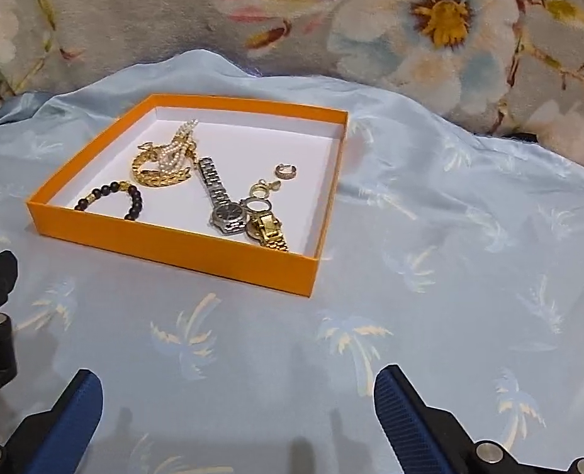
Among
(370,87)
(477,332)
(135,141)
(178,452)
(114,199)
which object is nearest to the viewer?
(178,452)

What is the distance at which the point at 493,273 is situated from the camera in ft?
0.85

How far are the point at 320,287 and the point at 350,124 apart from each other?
0.653ft

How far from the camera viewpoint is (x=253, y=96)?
37.0cm

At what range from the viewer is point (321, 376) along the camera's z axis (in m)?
0.18

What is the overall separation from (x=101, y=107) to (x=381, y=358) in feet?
1.30

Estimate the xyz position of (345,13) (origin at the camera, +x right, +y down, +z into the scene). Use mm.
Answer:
(65, -245, 375)

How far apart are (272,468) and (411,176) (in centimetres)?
27.0

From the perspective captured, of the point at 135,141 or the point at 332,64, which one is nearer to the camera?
the point at 135,141

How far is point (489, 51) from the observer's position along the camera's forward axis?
0.37 m

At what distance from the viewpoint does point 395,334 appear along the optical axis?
207 millimetres

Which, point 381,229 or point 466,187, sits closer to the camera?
point 381,229

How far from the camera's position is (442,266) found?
259 millimetres

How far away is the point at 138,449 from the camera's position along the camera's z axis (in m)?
0.13

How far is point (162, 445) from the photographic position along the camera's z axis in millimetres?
136

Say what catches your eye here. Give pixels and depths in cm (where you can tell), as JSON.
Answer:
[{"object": "bracelet", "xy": [112, 200]}, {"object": "box", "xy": [173, 244], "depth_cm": 22.1}]

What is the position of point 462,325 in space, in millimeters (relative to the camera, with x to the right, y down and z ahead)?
(105, 51, 217)

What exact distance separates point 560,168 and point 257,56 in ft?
1.27
